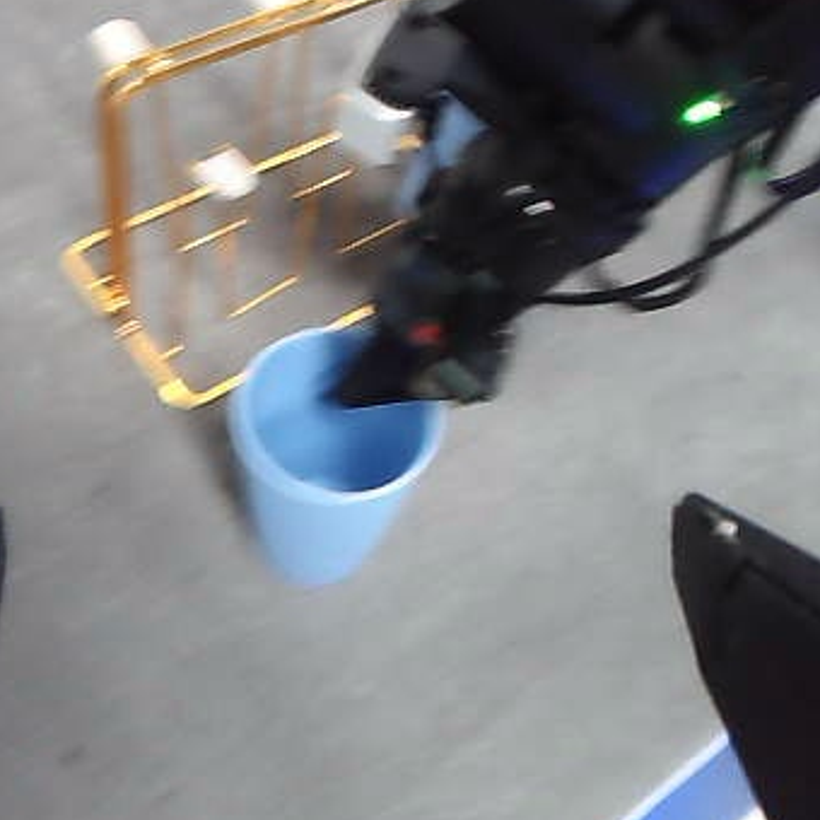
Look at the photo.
- Is the blue cup located at (305, 447) sitting left or right of the fingertips?
- left
- How far back from the lens is the blue cup located at (305, 447)?
- 0.505 meters
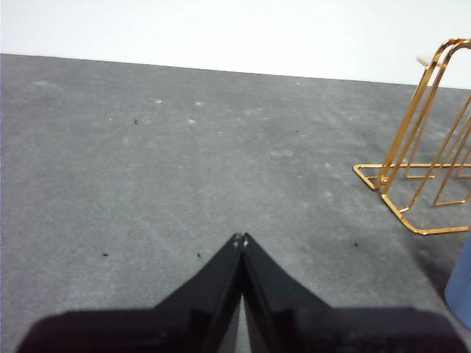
- Is the blue cup located at (458, 286) sitting left or right of the fingertips?
- right
- How far back from the lens is the blue cup located at (458, 286)?
- 0.256 meters
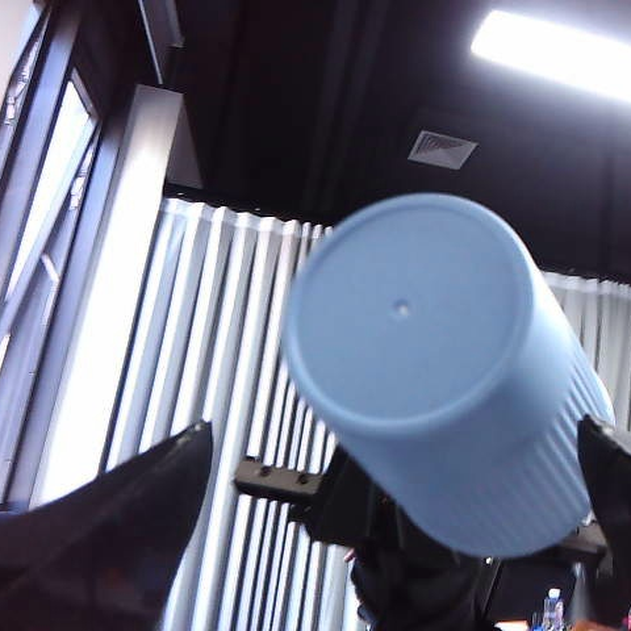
- How far back from the lens is the pale blue cup located at (434, 351)?
- 0.149 meters
